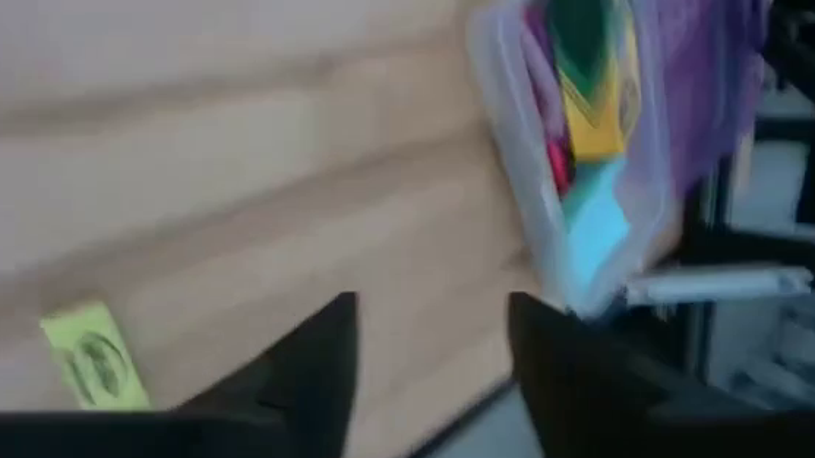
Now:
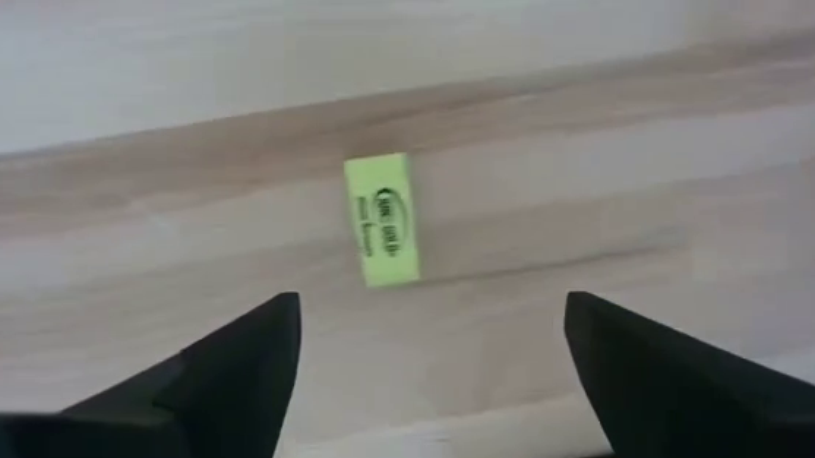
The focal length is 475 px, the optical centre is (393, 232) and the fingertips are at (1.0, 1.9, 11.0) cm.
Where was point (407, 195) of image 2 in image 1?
[113, 330]
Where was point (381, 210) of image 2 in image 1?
[90, 354]
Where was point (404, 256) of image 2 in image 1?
[126, 388]
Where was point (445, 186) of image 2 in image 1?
[149, 313]
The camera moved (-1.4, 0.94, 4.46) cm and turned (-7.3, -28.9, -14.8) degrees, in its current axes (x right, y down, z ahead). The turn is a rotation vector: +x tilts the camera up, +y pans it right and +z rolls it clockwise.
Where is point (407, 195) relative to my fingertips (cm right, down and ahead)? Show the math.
In image 1: (113, 330)
Lens distortion: small, but the point shifts too little to triangulate reliably
Depth ≈ 15.5 cm
Right of the camera = (x − centre x) × depth / focal length = (407 − 393) × 15.5 / 475 = 0.5 cm
Down from the camera = (y − centre y) × depth / focal length = (195 − 232) × 15.5 / 475 = -1.2 cm
Offset = (right, down, depth) − fingertips = (0.5, -1.2, 15.5) − (1.0, 1.9, 11.0) = (-0.5, -3.1, 4.5) cm
If I closed now, would that point be between the fingertips? no
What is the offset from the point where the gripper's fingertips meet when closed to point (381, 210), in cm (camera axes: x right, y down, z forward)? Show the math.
In image 1: (90, 354)
Lens distortion: small, but the point shifts too little to triangulate reliably
Depth ≈ 15.6 cm
Right of the camera = (x − centre x) × depth / focal length = (381 − 393) × 15.6 / 475 = -0.4 cm
Down from the camera = (y − centre y) × depth / focal length = (210 − 232) × 15.6 / 475 = -0.7 cm
Offset = (right, down, depth) − fingertips = (-0.4, -0.7, 15.6) − (1.0, 1.9, 11.0) = (-1.4, -2.6, 4.6) cm
If I closed now, would that point be between the fingertips? no
